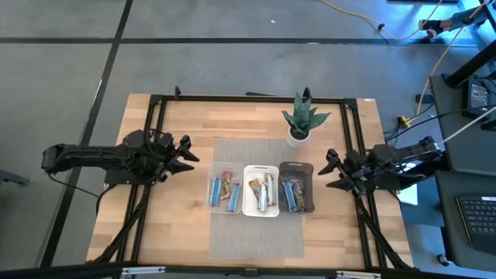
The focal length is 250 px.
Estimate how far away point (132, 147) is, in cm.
76.6
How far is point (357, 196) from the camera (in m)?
0.775
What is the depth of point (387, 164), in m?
0.808
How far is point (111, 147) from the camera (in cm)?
83.5
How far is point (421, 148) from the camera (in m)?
0.871
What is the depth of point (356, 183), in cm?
76.4
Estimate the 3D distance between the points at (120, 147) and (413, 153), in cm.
101.5
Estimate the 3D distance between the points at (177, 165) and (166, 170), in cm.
4.1
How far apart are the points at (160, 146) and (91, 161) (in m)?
0.288
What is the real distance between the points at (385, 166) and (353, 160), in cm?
14.1
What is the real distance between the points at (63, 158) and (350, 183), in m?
0.910
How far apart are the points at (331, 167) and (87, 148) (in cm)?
81.3
